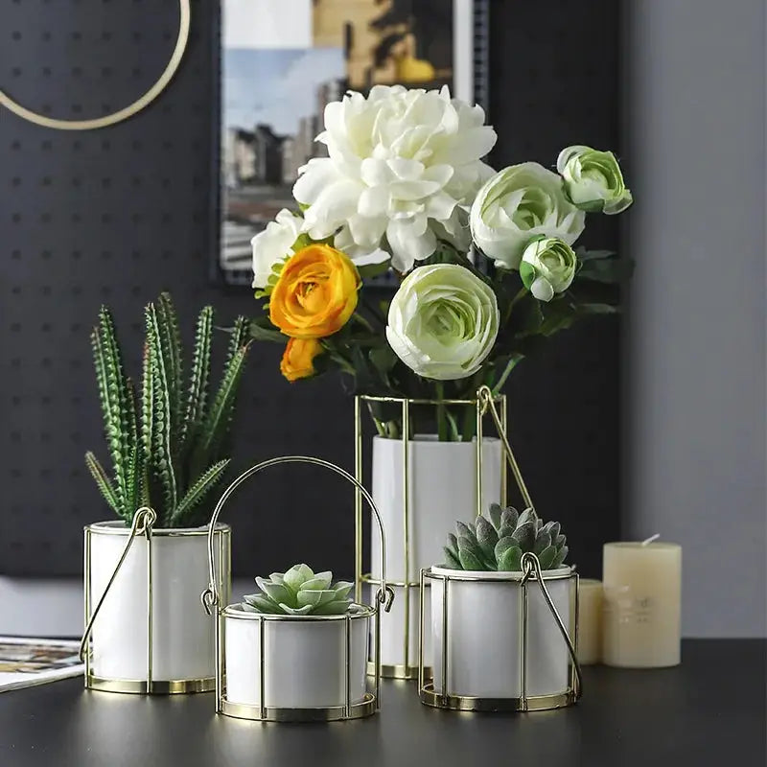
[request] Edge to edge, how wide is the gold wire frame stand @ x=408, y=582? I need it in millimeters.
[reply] 109 mm.
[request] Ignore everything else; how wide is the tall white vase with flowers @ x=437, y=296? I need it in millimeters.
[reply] 219 mm.
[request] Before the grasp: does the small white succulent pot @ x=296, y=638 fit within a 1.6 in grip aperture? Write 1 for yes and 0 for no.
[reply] 0
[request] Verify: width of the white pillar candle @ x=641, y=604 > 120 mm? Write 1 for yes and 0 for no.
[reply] 0
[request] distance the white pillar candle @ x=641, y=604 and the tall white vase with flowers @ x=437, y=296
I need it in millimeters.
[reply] 263 mm.
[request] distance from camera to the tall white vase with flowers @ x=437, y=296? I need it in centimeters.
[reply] 111.6 cm.
